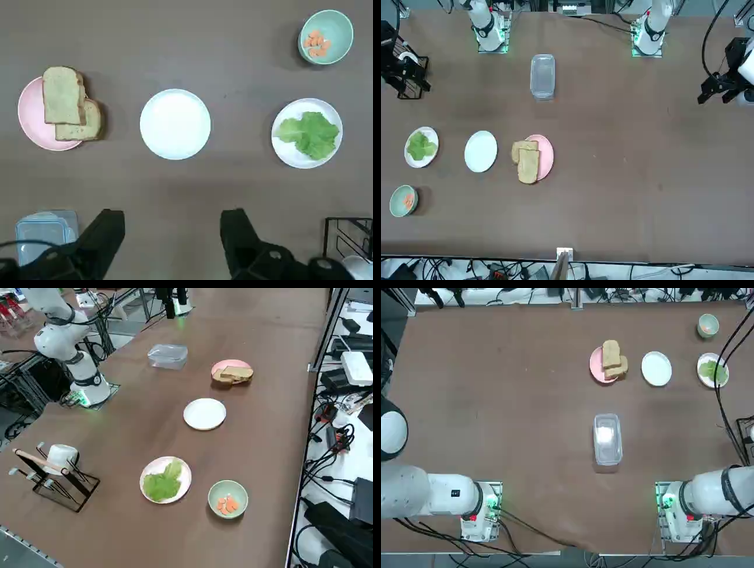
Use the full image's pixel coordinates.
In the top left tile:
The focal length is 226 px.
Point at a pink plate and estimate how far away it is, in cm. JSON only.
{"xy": [32, 119], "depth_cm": 60.6}
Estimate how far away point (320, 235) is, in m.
0.64
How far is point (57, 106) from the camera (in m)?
0.57
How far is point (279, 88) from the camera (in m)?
0.59
